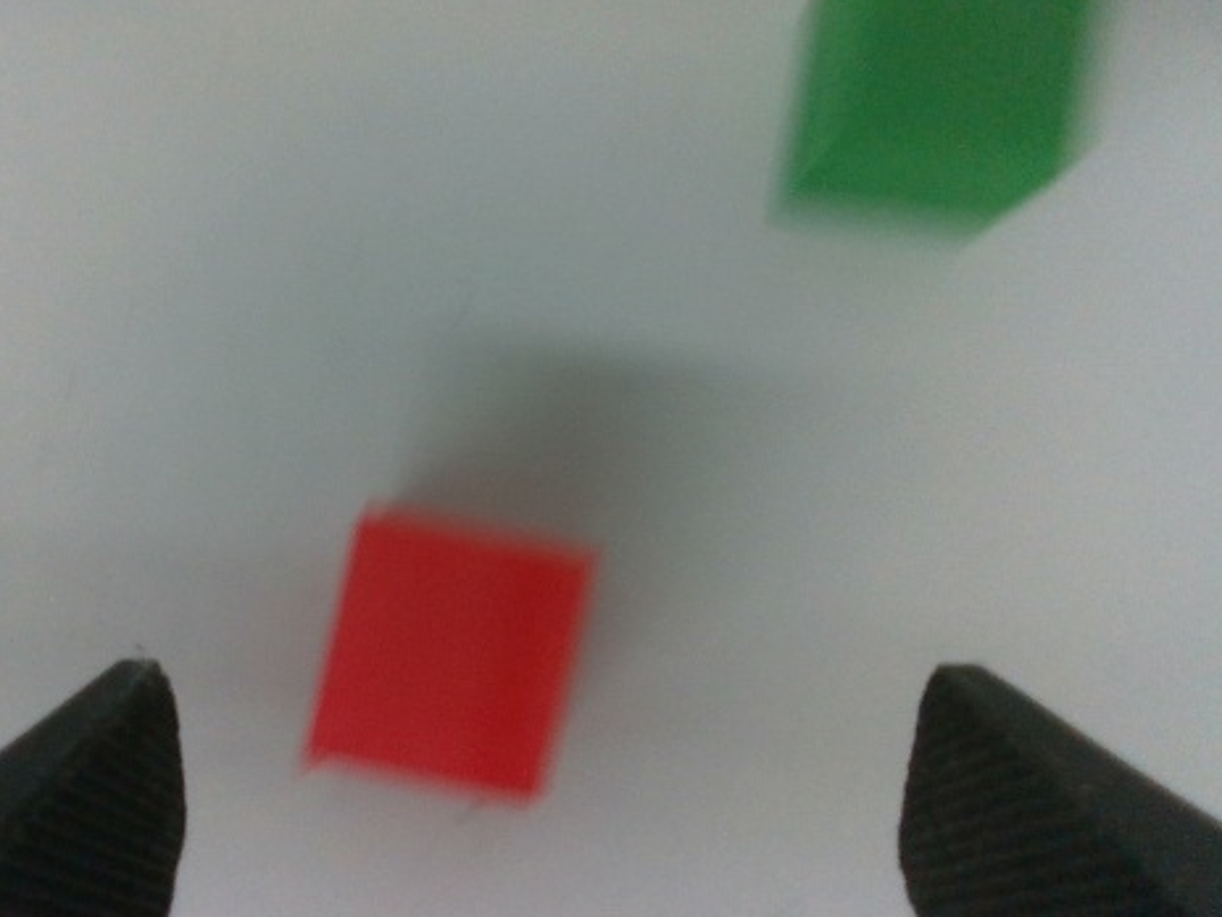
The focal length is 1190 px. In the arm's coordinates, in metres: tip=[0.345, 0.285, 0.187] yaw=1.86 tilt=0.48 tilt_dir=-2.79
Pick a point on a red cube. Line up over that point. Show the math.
Red cube: at (441, 702)
Spot straight below the gripper: (528, 680)
Offset right in the picture ≈ -0.017 m
Offset up in the picture ≈ -0.004 m
Picture right, in the arm's axes = (cos(yaw), sin(yaw)) = (cos(1.86), sin(1.86)) = (-0.285, 0.958)
Picture up, in the arm's axes = (-sin(yaw), cos(yaw)) = (-0.958, -0.285)
Move = offset right × picture right + offset up × picture up = -0.017 × (-0.285, 0.958) + (-0.004) × (-0.958, -0.285) = (0.009, -0.015) m
Target = tip + move = (0.345, 0.285) + (0.009, -0.015) = (0.354, 0.270) m
Distance to move = √(0.009² + (-0.015)²) = 0.017 m
Lined up before the move (within 0.02 m)? 0.017 < 0.02, so yes
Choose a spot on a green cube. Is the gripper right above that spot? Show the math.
Green cube: at (952, 46)
Spot straight below the gripper: (528, 680)
Offset right in the picture ≈ 0.081 m
Offset up in the picture ≈ 0.121 m
Picture right, in the arm's axes = (cos(yaw), sin(yaw)) = (cos(1.86), sin(1.86)) = (-0.285, 0.958)
Picture up, in the arm's axes = (-sin(yaw), cos(yaw)) = (-0.958, -0.285)
Move = offset right × picture right + offset up × picture up = 0.081 × (-0.285, 0.958) + 0.121 × (-0.958, -0.285) = (-0.139, 0.043) m
Target = tip + move = (0.345, 0.285) + (-0.139, 0.043) = (0.206, 0.328) m
Distance to move = √((-0.139)² + 0.043²) = 0.145 m
Lined up (within 0.02 m)? 0.145 ≥ 0.02, so no
